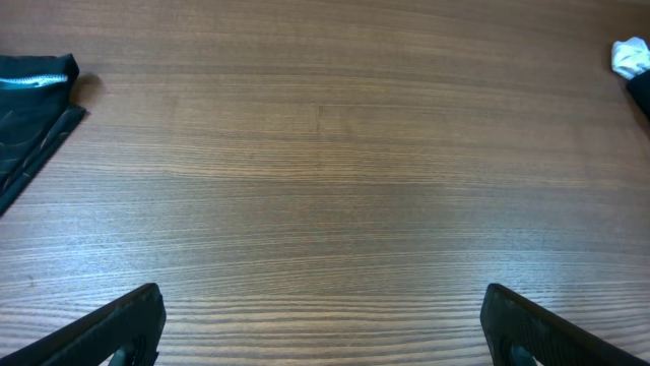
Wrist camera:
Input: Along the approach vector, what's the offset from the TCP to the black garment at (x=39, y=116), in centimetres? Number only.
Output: 24.0
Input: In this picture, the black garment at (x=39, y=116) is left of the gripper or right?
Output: left
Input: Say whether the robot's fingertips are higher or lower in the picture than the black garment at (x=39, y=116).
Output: lower
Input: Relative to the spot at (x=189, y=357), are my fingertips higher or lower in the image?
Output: higher
